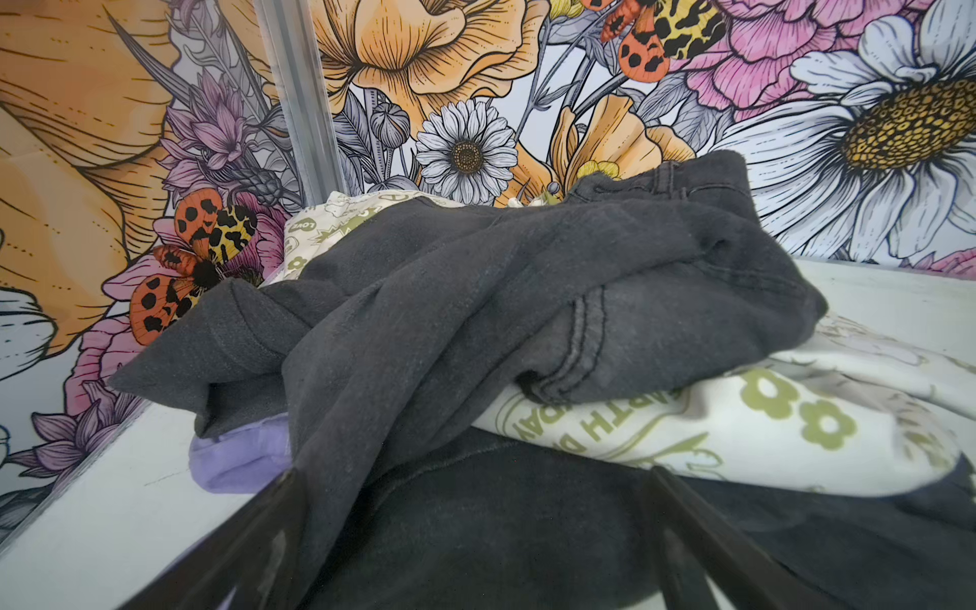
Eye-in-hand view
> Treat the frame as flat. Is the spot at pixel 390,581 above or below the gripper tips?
The spot at pixel 390,581 appears below the gripper tips in the frame.
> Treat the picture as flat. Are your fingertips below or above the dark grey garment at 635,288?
In the picture, the fingertips are below the dark grey garment at 635,288.
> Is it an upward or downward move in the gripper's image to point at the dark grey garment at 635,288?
Direction: up.
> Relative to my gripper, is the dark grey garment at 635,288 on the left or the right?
Looks like right.
